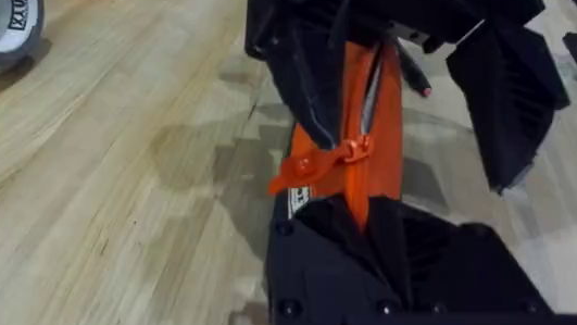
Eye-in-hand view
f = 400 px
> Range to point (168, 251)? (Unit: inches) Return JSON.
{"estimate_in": 9.7}
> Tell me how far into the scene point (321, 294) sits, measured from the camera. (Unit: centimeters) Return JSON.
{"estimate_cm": 12.7}
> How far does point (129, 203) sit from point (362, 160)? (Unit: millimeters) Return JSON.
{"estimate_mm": 163}
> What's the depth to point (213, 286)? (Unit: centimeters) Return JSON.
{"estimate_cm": 23.8}
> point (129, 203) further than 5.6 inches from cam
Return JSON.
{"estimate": true}
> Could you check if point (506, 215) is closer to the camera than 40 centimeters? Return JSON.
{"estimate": true}
